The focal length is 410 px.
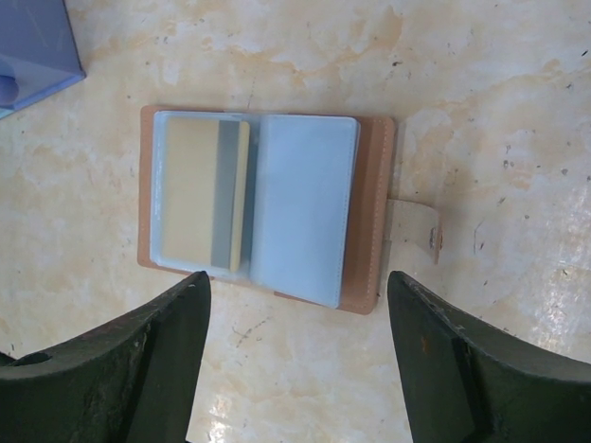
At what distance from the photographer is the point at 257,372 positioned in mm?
259

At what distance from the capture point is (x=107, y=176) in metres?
0.29

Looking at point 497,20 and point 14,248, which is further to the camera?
point 14,248

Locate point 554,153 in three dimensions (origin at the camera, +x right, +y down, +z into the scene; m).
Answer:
(0.119, -0.031, 0.182)

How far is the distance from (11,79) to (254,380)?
0.24 m

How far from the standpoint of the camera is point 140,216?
0.917 ft

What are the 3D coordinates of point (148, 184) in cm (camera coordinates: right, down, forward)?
(-9.7, -2.5, 27.4)

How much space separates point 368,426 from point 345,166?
0.15 meters

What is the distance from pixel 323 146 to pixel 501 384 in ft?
0.52

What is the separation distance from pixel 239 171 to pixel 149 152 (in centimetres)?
7.6

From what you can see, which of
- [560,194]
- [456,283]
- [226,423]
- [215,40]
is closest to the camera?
[560,194]

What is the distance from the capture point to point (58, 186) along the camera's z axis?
308 millimetres

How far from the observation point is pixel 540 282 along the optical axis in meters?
0.19

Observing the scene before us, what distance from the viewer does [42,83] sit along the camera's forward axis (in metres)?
0.28

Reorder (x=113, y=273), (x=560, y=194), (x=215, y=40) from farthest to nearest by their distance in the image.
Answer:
(x=113, y=273), (x=215, y=40), (x=560, y=194)

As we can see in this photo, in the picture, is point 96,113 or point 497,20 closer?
point 497,20

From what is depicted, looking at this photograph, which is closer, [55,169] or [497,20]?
[497,20]

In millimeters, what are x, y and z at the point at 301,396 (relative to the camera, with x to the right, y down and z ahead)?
(4, 106, 248)

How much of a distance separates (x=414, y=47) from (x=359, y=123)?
0.05 m

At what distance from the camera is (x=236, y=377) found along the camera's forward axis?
0.870 feet

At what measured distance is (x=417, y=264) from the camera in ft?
0.70

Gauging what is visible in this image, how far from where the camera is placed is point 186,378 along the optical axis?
11.7 centimetres
